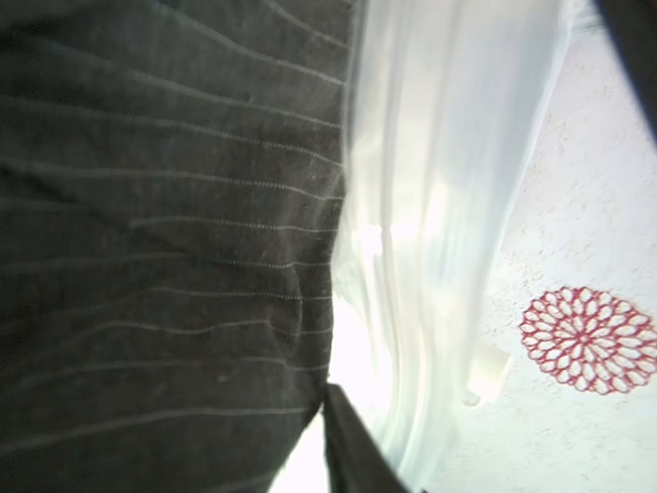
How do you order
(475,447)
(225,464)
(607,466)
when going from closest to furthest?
1. (225,464)
2. (607,466)
3. (475,447)

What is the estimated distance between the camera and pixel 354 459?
2.58 inches

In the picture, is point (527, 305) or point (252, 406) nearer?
point (252, 406)

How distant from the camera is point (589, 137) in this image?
1.816ft

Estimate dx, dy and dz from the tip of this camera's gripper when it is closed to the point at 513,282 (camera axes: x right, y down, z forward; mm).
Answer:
(380, 17, 524)

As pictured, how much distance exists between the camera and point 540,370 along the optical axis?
0.598 m

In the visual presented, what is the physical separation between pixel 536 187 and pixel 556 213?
0.186 feet

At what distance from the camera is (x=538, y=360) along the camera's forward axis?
0.599 meters

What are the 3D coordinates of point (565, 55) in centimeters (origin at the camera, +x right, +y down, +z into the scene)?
(38.7, -29.8, 52.2)

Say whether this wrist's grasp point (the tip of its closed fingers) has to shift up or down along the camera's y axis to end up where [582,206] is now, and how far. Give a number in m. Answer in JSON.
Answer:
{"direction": "up", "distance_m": 0.117}

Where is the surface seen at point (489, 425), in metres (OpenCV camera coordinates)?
(0.331, 0.352, 0.640)

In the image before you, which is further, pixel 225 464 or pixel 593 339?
pixel 593 339

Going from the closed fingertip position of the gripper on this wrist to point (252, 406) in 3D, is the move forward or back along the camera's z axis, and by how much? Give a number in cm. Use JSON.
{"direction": "back", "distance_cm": 2.2}

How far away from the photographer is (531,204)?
1.974 ft

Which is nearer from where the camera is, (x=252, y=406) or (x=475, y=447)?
(x=252, y=406)

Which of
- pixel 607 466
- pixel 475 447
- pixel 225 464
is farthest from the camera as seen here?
pixel 475 447

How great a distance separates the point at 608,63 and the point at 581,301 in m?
0.381

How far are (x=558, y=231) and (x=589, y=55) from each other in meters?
0.286

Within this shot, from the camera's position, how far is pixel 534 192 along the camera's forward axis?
1.967 feet

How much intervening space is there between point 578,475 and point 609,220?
16.64 inches

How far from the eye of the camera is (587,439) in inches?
22.15

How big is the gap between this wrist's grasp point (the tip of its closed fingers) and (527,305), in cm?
65.0

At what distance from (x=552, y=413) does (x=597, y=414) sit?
0.191 ft

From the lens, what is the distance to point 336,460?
0.079m

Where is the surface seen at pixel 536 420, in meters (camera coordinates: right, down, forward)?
(0.391, 0.313, 0.599)

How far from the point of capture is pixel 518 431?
0.614m

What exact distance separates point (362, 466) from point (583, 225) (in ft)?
2.188
